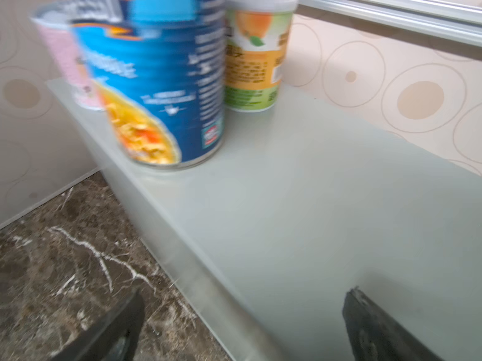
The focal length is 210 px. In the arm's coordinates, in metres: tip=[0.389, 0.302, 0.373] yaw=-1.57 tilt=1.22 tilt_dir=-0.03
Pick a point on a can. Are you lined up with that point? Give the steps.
Can: at (152, 45)
Where the gripper would land if it went straight down: (240, 308)
Offset right in the picture ~ -0.046 m
Offset up in the picture ~ 0.083 m
Picture right, in the arm's axes = (cos(yaw), sin(yaw)) = (cos(-1.57), sin(-1.57)) = (0.001, -1.000)
Picture up, in the arm's axes = (-sin(yaw), cos(yaw)) = (1.000, 0.001)
Move = offset right * picture right + offset up * picture up = -0.046 * (0.001, -1.000) + 0.083 * (1.000, 0.001) = (0.083, 0.046) m
Goal = tip + move = (0.389, 0.302) + (0.083, 0.046) = (0.472, 0.348) m
Distance to move = sqrt(0.083**2 + 0.046**2) = 0.095 m
Lined up (within 0.02 m)? 0.095 >= 0.02, so no
